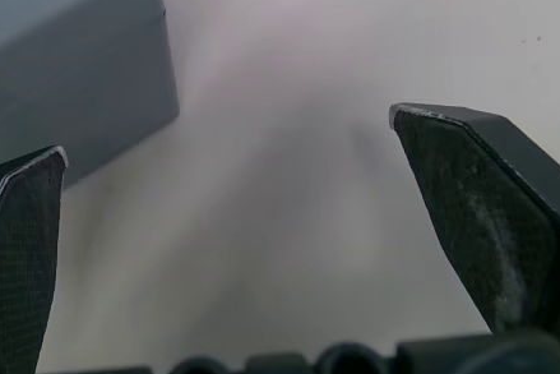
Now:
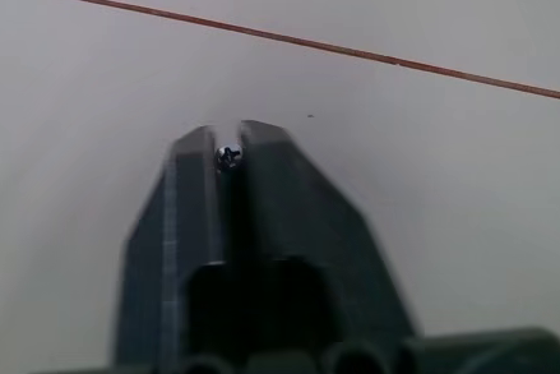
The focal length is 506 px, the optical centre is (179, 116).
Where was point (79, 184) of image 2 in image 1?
out of view
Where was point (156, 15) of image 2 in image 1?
out of view
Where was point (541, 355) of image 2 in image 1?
on the gripper
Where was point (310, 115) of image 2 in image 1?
out of view
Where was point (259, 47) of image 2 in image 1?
out of view
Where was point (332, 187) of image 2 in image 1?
on the gripper
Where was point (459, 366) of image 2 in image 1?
on the gripper
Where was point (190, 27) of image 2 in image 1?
out of view
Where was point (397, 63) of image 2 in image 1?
out of view
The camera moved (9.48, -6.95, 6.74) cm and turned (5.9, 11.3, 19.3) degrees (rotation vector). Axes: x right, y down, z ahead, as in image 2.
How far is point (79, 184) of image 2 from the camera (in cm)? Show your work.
Match in image 1: out of view, so can't triangulate
Depth ~ 12.1 cm
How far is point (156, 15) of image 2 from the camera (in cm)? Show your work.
Match in image 1: out of view, so can't triangulate
Depth ~ 15.9 cm
